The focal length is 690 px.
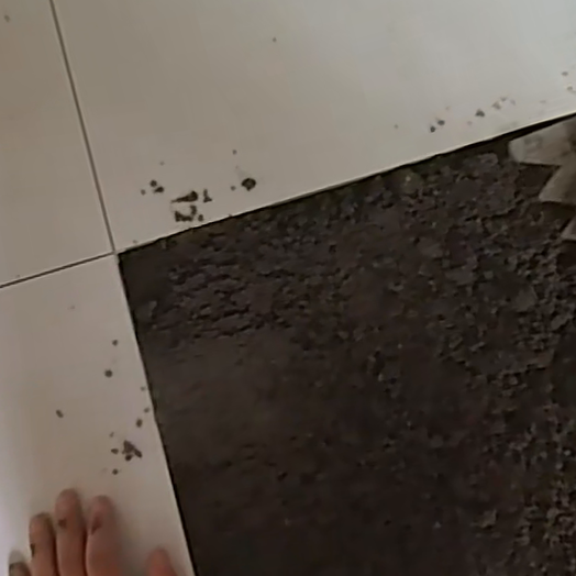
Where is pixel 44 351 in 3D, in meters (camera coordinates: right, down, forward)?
(-0.194, 0.049, 0.551)

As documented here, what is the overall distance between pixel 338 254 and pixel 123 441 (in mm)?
223

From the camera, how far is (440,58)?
0.578 m

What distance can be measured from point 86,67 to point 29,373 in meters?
0.264

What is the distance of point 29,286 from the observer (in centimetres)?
55.7

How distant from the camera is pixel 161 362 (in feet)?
1.827

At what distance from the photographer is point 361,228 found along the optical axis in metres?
0.569

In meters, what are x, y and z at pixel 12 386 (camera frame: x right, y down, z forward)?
(-0.216, 0.076, 0.545)

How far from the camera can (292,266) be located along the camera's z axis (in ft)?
1.863

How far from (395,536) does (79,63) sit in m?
0.462

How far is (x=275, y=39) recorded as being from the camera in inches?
22.97

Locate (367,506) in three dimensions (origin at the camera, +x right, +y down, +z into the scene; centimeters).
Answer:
(5.9, 16.0, 53.9)

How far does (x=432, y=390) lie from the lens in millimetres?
541

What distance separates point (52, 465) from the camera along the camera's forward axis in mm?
540

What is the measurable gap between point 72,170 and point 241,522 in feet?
1.024

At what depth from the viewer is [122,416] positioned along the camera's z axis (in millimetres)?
548

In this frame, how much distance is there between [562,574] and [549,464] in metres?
0.076

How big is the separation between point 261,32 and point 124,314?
0.269m
